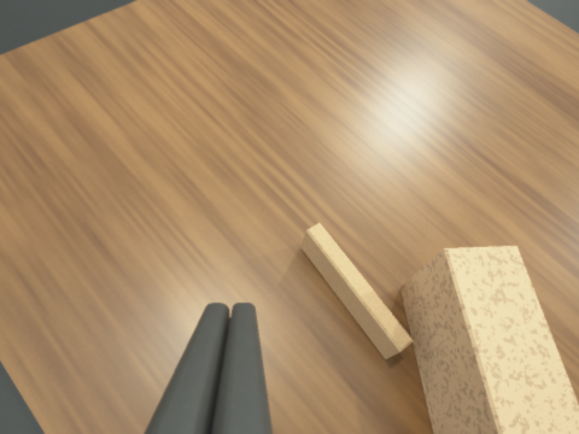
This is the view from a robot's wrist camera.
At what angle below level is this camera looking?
~61 degrees
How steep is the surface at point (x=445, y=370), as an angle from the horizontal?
~90 degrees
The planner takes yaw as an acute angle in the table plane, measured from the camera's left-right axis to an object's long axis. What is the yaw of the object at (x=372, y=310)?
~55 degrees
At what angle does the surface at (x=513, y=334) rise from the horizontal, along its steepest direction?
~0 degrees
